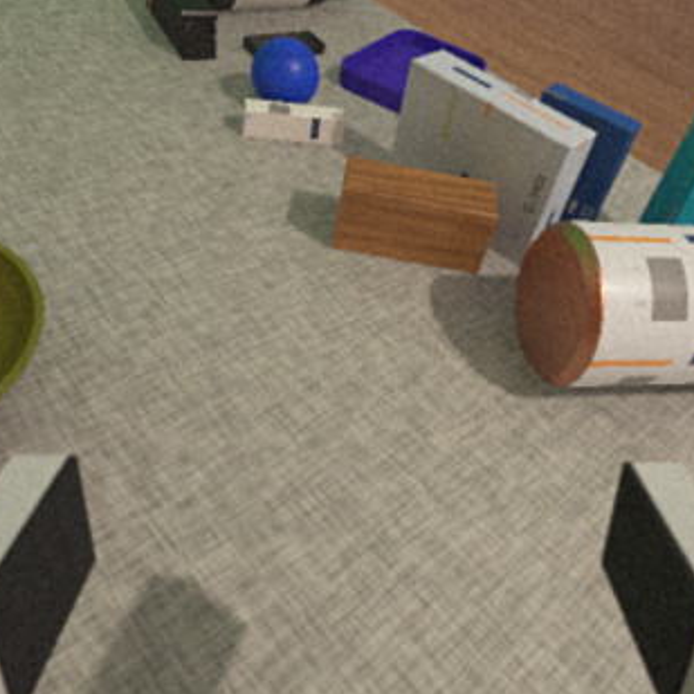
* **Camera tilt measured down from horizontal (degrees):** 45
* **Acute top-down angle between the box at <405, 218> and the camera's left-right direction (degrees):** 5
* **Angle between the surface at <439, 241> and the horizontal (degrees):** 90
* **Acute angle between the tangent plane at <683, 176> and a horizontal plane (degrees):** 90
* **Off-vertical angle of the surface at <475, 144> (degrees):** 0
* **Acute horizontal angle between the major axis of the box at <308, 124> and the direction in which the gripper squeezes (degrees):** 7
